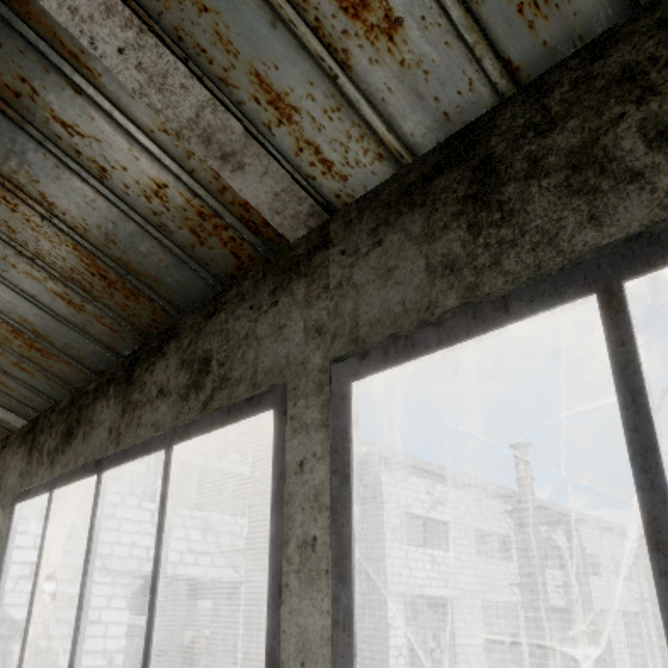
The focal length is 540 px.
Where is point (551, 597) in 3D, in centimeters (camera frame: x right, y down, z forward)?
(907, 1119, 2269)

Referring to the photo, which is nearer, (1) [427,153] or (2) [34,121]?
(1) [427,153]

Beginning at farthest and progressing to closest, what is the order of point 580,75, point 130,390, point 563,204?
point 130,390 > point 580,75 > point 563,204

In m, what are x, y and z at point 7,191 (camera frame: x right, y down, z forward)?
(-1.36, -0.58, 2.21)

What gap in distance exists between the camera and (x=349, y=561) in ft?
4.61

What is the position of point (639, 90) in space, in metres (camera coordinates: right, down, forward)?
(0.65, -0.51, 1.34)

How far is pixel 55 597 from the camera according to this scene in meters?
8.94

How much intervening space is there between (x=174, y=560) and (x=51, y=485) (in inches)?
349

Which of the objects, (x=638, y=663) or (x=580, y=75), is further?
(x=638, y=663)

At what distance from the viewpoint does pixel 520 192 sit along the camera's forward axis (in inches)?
57.6

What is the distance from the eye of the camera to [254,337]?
208cm

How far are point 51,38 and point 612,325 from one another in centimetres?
177

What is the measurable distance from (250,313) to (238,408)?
1.28ft

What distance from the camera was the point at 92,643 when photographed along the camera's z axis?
9106 mm

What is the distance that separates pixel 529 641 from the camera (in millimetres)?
20307

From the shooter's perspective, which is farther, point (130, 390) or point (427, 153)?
point (130, 390)

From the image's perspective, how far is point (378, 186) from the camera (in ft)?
6.14

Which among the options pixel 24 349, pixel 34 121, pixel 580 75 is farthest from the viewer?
pixel 24 349

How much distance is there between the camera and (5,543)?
11.3 feet

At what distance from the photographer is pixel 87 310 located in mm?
2716

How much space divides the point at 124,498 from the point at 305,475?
1040cm

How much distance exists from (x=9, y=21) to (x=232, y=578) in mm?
12156

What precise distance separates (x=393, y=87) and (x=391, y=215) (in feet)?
1.12
